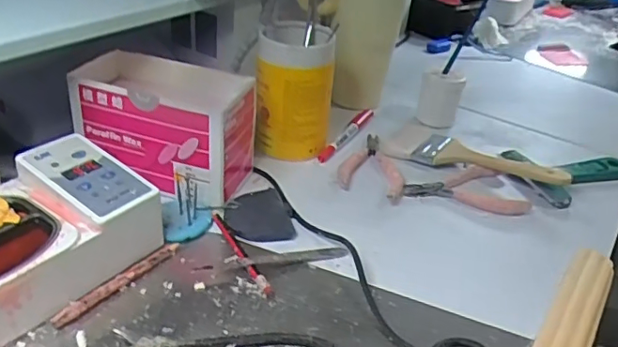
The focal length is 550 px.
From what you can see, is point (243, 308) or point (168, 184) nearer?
point (243, 308)

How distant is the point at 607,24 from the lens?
3.794 feet

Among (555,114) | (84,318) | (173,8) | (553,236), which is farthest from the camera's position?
(555,114)

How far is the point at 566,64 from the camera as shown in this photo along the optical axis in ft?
3.126

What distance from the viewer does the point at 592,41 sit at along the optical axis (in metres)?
1.066

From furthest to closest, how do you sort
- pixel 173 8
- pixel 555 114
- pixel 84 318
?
pixel 555 114 → pixel 173 8 → pixel 84 318

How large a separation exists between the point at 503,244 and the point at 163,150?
13.34 inches

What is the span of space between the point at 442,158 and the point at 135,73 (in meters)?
0.343

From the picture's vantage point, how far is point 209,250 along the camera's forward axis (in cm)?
47.7

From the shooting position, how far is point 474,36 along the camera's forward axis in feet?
3.180

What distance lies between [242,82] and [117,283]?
20.3cm

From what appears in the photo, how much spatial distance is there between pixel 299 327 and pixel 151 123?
8.81 inches

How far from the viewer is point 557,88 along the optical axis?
2.869 feet

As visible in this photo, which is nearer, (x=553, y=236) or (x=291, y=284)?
(x=291, y=284)

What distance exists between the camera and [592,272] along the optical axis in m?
0.486

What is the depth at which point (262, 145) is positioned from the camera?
23.78 inches

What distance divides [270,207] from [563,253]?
11.57 inches

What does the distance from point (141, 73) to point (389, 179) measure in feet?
0.914

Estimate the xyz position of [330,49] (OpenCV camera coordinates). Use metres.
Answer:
(0.021, -0.125, 0.554)

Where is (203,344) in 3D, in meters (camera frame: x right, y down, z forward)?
(-0.073, 0.119, 0.384)

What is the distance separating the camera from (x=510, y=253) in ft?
1.809

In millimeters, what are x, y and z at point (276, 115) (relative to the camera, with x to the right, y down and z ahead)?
(-34, -61, 583)

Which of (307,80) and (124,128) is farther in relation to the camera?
(307,80)
